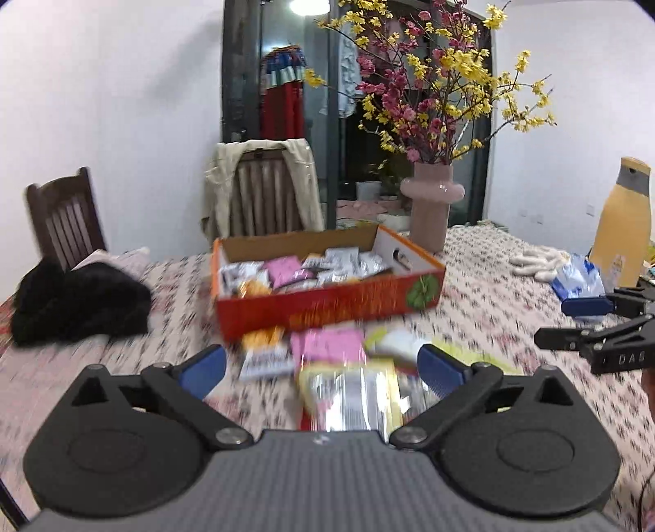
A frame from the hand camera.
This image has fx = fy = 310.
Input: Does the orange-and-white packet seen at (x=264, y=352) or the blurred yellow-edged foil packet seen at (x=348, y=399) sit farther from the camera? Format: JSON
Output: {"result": "orange-and-white packet"}
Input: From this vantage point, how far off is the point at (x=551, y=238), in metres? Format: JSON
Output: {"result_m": 2.175}
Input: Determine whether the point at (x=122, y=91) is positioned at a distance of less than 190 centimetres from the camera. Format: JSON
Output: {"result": true}
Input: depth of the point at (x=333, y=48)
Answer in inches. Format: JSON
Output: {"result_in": 68.1}
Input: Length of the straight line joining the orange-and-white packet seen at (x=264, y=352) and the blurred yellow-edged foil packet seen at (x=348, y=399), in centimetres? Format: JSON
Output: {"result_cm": 11.4}
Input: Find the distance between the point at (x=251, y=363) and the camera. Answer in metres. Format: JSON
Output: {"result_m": 0.311}
